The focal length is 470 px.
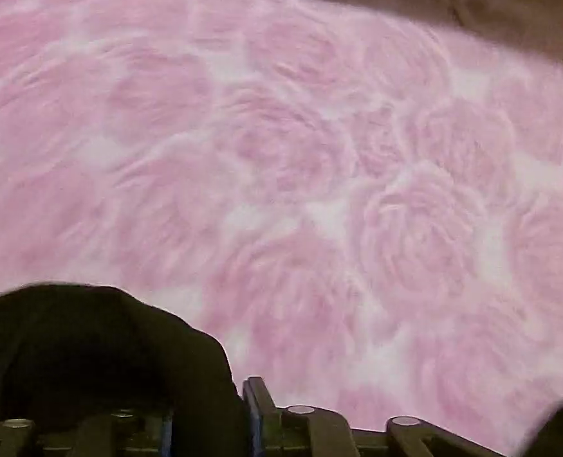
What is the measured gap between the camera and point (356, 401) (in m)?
0.30

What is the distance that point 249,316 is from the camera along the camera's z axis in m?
0.32

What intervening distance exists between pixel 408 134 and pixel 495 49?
0.693ft

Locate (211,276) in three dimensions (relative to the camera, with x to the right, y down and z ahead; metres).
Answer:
(-0.048, 0.032, 0.328)

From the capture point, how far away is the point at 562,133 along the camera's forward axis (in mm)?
450

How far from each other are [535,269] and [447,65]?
9.05 inches

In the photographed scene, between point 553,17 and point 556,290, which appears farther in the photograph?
point 553,17

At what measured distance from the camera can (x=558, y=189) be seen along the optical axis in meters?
0.42

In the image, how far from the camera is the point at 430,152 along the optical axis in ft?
1.35

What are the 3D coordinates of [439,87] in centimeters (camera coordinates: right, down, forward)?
(16.1, -14.1, 45.5)

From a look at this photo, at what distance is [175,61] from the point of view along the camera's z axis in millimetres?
425

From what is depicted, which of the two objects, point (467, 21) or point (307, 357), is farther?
point (467, 21)

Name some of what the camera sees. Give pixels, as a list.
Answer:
- black garment (60,344)

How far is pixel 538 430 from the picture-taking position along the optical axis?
30.8 centimetres

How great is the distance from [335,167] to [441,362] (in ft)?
0.56

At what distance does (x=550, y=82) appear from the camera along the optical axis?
1.601 feet

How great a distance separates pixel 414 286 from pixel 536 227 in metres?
0.15
